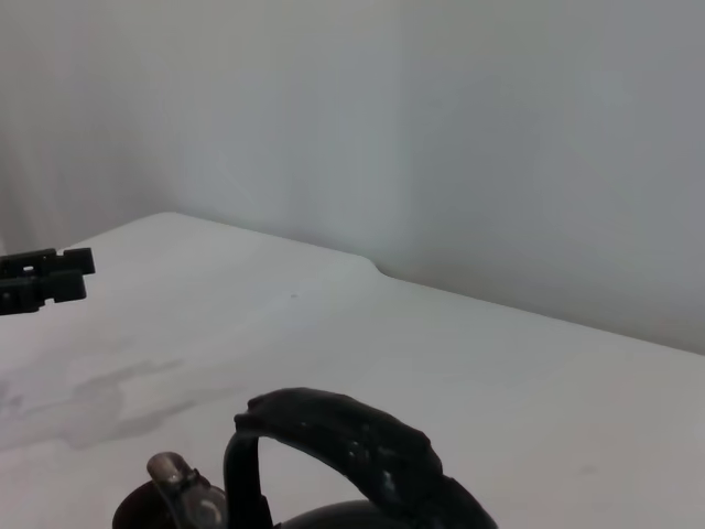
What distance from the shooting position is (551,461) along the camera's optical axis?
383 mm

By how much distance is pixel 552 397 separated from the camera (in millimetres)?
437

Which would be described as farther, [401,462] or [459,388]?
[459,388]

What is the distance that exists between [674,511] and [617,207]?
0.742 ft

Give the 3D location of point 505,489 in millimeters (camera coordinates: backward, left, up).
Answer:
(-369, -79, -123)

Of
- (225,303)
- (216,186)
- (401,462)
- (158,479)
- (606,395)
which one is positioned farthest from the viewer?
(216,186)

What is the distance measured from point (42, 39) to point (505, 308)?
90.4cm

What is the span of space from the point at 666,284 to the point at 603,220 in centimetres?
6.4

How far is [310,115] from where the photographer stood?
689 millimetres

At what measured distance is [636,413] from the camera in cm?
41.0

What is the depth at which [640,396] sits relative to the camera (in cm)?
42.5

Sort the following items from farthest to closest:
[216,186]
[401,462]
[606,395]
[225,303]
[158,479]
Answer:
[216,186], [225,303], [606,395], [158,479], [401,462]

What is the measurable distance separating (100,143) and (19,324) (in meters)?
0.473

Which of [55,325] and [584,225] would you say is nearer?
[584,225]

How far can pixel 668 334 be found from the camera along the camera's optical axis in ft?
1.626

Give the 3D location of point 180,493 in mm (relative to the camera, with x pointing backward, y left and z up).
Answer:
(-254, 68, -86)

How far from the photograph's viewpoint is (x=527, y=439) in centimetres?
40.3

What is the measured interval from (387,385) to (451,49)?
27.0cm

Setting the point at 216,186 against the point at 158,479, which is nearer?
the point at 158,479

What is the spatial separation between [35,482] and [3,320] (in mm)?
317

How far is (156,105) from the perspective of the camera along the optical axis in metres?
0.903

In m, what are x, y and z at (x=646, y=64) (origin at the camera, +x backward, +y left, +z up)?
(-0.435, -0.184, 0.130)

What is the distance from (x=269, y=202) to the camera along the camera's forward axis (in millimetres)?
807
